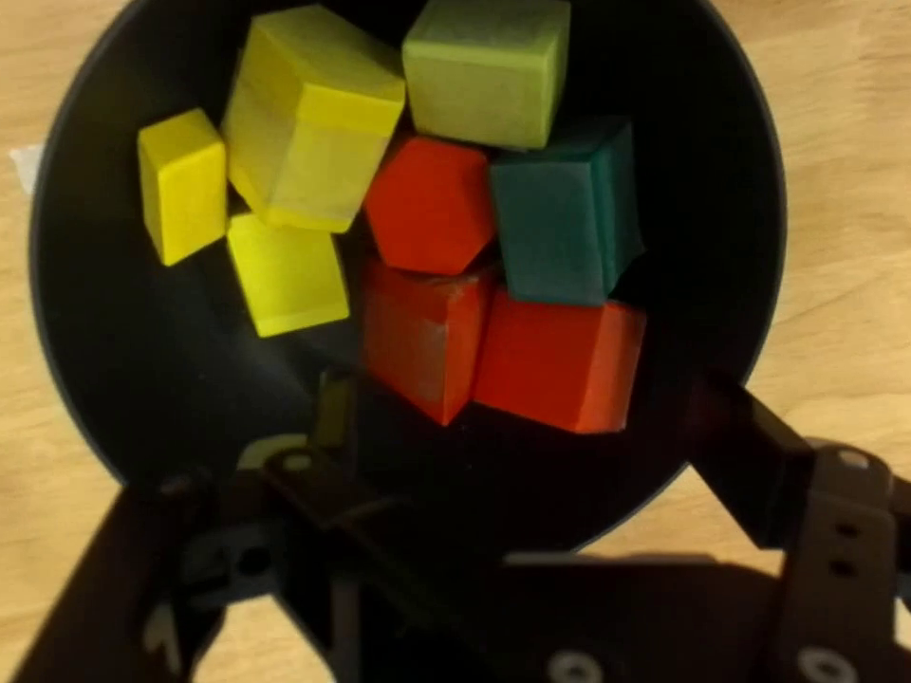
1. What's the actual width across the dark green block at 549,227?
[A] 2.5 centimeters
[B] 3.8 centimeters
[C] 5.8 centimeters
B
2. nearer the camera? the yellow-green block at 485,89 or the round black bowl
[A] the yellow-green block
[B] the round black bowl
A
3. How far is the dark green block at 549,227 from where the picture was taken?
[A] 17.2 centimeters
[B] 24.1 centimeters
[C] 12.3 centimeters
A
